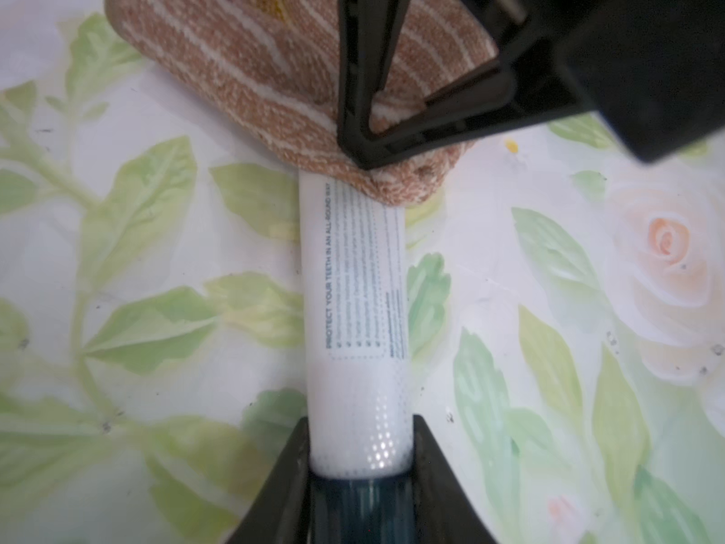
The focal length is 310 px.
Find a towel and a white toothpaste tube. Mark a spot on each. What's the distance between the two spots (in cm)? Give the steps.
Towel: pixel (253, 53), depth ≈ 11.0 cm
White toothpaste tube: pixel (353, 242), depth ≈ 10.0 cm
Gap across the image ≈ 7.4 cm
Depth gap = 11.0 − 10.0 = 1.0 cm
Total distance = √(gap across the image² + depth gap²) = √(7.4² + 1.0²) = 7.5 cm
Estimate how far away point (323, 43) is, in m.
0.120
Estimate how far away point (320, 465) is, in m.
0.076
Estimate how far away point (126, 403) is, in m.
0.089
